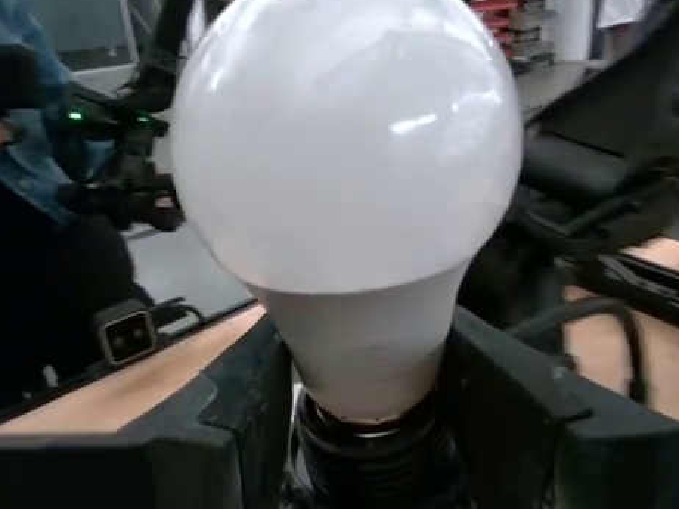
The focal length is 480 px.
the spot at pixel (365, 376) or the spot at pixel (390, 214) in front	spot at pixel (390, 214)
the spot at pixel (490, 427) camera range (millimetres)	78
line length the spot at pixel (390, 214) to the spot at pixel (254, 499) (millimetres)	45
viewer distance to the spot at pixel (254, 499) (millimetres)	68
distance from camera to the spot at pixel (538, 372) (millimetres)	74
